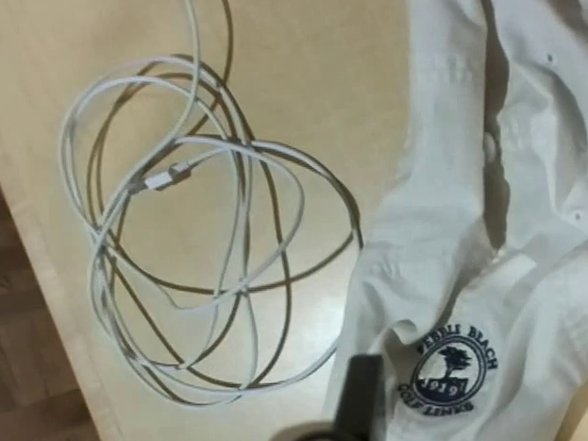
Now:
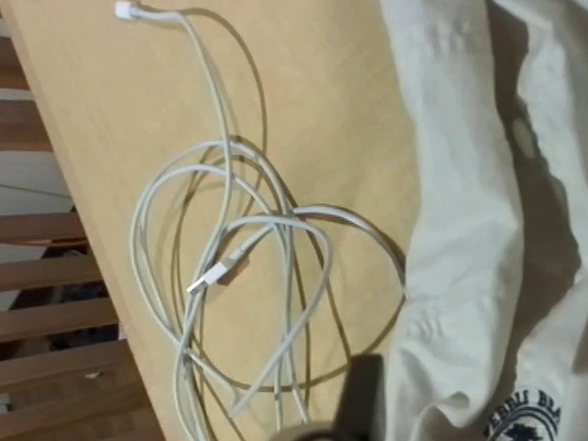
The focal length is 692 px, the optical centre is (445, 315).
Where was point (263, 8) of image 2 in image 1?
out of view
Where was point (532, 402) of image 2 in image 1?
[463, 333]
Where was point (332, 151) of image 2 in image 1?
[300, 101]
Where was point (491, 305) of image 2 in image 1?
[450, 263]
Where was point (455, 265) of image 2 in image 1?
[423, 229]
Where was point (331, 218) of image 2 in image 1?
[291, 158]
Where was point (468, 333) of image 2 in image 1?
[426, 280]
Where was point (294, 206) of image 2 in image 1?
[252, 138]
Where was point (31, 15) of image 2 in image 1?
out of view
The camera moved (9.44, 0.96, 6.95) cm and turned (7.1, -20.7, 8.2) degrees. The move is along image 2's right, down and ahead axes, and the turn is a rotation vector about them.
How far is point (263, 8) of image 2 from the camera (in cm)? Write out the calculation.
In image 1: out of view, so can't triangulate
Estimated depth ≈ 31.6 cm
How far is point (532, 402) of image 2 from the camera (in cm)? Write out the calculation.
In image 1: (463, 333)
Lens distortion: small
Corrected for the turn = (463, 333) rotated by (-7.1, 20.7, -8.2) degrees = (738, 403)
Disparity in x = 738 − 532 = 206 px
Pixels from centre = 738 − 445 = 293 px
Depth = (focal length × move right − pixels from centre × move ahead) ÷ disparity = (692 × 9.44 − 293 × 6.95) ÷ 206 = (6532.48 − 2036.35) ÷ 206 = 4496.13 ÷ 206 = 21.8 cm
